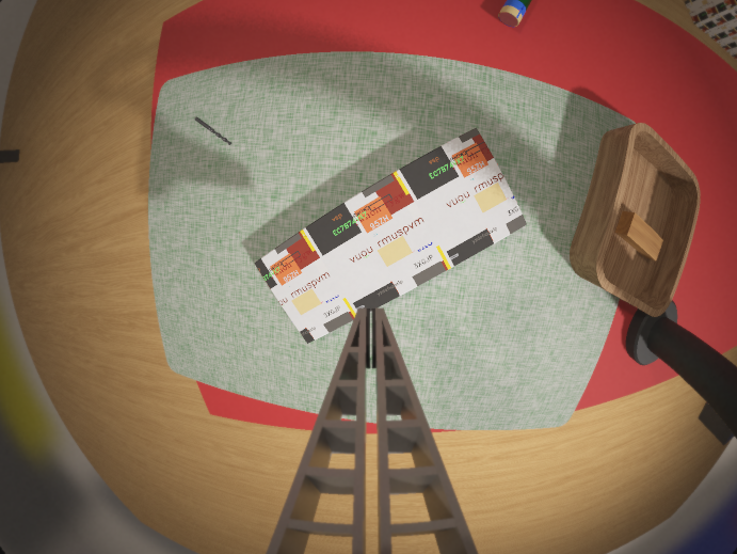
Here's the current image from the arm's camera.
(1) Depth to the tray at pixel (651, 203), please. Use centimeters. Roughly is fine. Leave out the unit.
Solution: 19
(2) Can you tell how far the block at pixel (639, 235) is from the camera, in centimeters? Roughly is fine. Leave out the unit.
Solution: 19
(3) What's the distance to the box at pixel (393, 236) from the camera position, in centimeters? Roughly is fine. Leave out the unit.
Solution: 22
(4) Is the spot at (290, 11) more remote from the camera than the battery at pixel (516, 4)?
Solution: Yes.
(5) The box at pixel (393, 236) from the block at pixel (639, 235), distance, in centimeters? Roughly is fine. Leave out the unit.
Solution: 25
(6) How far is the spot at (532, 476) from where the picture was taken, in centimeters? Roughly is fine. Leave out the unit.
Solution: 107
